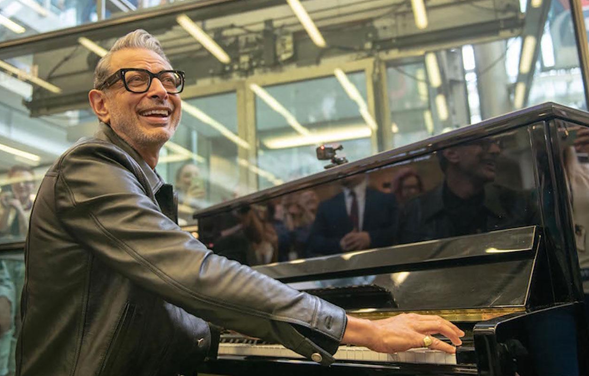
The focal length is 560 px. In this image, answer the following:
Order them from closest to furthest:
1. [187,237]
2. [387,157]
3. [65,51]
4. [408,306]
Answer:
[187,237], [408,306], [387,157], [65,51]

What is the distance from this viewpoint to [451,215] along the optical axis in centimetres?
201

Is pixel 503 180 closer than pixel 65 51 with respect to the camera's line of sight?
Yes

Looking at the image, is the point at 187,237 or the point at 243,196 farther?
the point at 243,196

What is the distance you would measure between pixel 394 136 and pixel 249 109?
4.30ft

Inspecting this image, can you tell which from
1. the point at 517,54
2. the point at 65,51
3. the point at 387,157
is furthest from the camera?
the point at 65,51

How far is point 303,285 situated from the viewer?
7.83 feet

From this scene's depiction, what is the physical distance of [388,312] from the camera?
1.81 meters

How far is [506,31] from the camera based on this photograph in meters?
4.02

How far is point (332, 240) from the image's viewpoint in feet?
8.16

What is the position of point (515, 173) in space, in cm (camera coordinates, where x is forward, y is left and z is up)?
(180, -72, 5)

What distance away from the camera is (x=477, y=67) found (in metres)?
4.16

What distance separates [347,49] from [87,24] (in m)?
2.18

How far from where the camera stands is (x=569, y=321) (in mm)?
1578

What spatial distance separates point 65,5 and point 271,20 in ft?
6.09

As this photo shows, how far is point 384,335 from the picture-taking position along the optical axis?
1.25 meters

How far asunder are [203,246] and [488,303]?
0.89 m

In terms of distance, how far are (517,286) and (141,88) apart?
126 cm

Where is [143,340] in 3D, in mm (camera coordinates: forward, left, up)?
(1391, 378, -381)

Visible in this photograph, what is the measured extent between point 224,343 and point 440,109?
286cm

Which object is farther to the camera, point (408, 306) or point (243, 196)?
point (243, 196)

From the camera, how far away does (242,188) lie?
4.78 metres

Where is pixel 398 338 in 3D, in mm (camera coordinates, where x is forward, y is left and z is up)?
(1250, -235, -339)
